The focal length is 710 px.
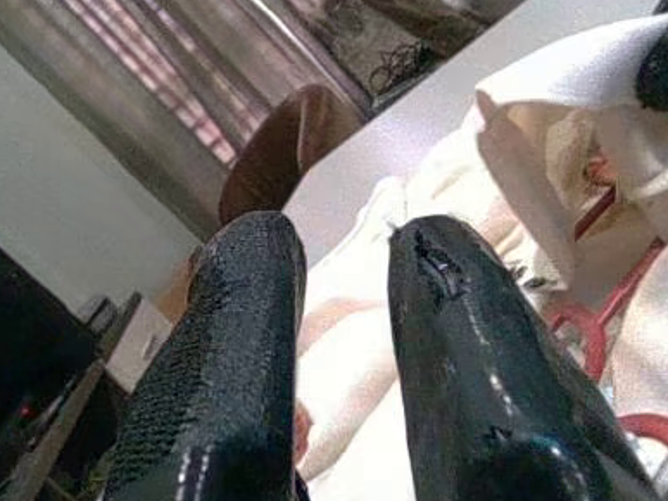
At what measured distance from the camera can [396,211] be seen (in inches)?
21.04

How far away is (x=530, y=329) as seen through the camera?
0.228 feet

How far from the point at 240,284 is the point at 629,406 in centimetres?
20.2

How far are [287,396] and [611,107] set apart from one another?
0.225 m

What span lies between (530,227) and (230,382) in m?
0.246

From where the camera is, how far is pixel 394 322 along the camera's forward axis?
0.320 ft

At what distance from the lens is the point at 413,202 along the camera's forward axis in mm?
521

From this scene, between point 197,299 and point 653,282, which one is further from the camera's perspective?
point 653,282

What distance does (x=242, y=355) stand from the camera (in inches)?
2.56

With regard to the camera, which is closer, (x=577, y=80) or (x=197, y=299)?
(x=197, y=299)

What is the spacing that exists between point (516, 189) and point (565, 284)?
0.150 feet

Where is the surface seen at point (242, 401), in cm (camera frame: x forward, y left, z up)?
(6.1, 0.8, -1.3)

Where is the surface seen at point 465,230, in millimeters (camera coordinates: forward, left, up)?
(89, -16, 3)

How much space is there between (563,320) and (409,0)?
1.030m

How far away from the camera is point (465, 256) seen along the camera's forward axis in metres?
0.081

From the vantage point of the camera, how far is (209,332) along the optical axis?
0.069 metres

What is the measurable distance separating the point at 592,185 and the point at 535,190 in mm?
38

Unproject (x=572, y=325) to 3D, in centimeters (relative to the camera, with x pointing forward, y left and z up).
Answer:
(27.5, -9.1, -2.8)

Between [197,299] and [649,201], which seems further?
[649,201]

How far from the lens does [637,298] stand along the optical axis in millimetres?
253

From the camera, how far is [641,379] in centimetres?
23.8
